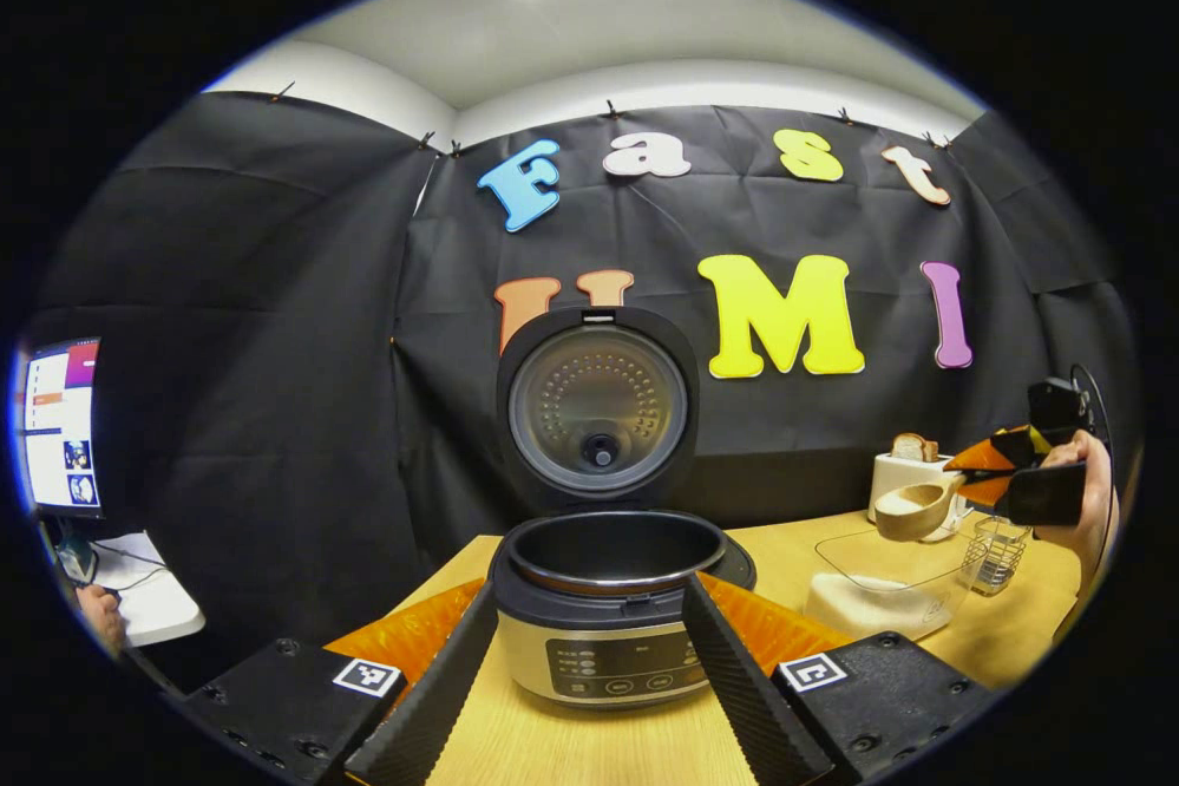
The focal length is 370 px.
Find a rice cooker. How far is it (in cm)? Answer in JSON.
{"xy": [594, 564], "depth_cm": 38.1}
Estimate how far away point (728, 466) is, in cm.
67.4
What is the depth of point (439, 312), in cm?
77.5
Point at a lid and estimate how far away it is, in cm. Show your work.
Pixel: (594, 369)
Endpoints: (500, 410), (695, 403)
Size in pixels = sqrt((695 - 500)**2 + (410 - 403)**2) = 195 px
Physical size ~ 20.5 cm
Distance = focal length * physical size / size in pixels = 370 * 20.5 / 195 = 38.9 cm
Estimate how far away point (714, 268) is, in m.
0.659
